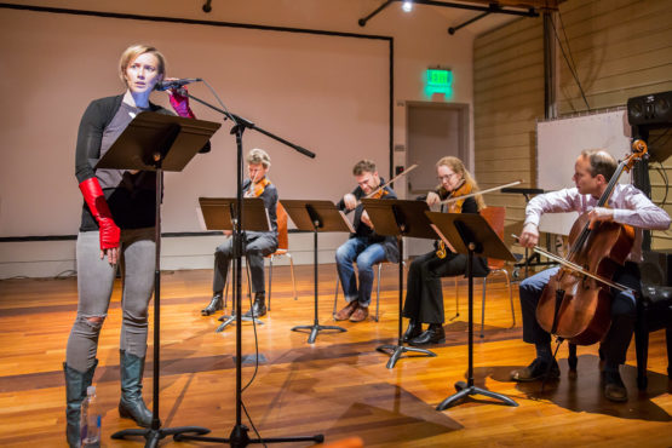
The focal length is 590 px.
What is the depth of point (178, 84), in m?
2.127
